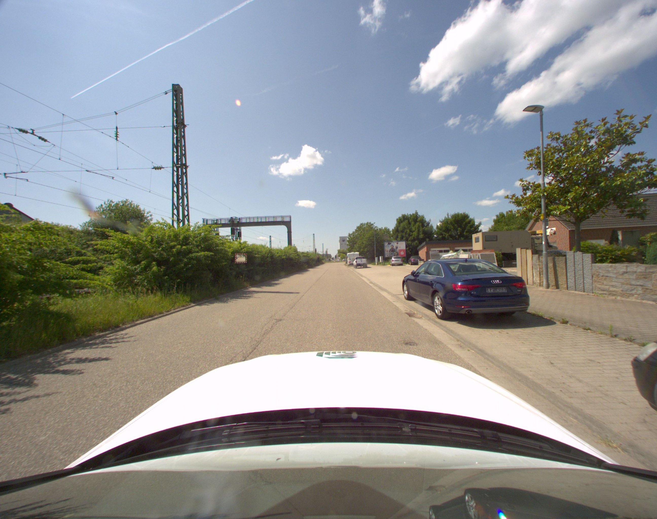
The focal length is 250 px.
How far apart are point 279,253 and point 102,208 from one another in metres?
30.0

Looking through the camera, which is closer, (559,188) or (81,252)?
(81,252)

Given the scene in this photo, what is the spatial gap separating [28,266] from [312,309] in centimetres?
605

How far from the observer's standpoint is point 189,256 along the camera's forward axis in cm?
924

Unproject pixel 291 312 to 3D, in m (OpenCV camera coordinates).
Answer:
(-1.21, 1.55, 7.13)

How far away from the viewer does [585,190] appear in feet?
29.0

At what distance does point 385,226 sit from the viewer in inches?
2314

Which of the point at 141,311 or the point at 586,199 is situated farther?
the point at 586,199

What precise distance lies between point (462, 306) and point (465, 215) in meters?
45.4

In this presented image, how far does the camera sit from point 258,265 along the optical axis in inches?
724

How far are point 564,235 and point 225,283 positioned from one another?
3029 centimetres

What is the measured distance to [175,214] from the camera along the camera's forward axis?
13.2 meters

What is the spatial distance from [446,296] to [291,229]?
40.8m

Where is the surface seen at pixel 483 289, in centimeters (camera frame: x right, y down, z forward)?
(316, 64, 517)

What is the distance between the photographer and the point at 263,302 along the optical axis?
28.5ft

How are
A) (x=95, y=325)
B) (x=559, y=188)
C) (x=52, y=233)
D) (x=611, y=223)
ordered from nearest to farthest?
(x=52, y=233) → (x=95, y=325) → (x=559, y=188) → (x=611, y=223)

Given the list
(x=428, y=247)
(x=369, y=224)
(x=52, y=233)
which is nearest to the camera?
(x=52, y=233)

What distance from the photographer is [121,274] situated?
26.1 ft

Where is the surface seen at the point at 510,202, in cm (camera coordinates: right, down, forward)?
(774, -238, 1073)

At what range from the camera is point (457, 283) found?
17.6 ft

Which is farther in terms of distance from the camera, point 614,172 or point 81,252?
point 614,172

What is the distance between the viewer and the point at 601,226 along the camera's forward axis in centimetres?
2209

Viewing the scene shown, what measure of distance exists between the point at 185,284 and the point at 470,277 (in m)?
10.1
